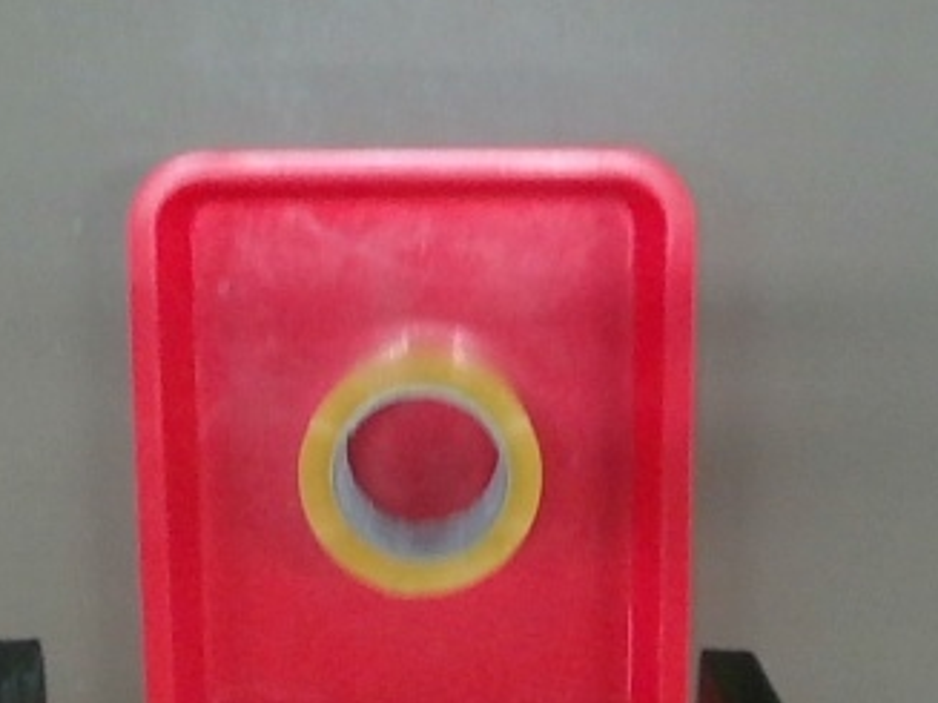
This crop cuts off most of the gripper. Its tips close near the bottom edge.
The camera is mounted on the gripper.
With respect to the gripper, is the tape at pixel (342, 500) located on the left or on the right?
left
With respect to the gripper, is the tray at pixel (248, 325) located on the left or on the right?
left
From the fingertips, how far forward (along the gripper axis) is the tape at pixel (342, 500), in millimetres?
344 millimetres
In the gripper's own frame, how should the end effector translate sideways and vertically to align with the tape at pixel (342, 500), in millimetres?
left: 38 millimetres and down: 87 millimetres
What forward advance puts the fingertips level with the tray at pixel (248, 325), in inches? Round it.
15 inches
